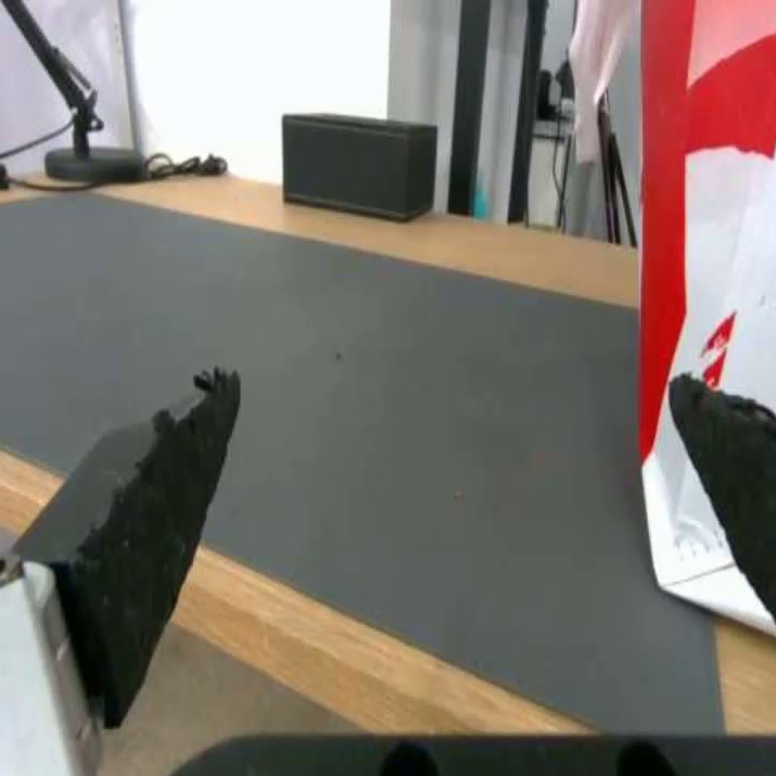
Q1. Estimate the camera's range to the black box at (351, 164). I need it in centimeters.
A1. 74.9

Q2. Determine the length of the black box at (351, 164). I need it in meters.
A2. 0.225

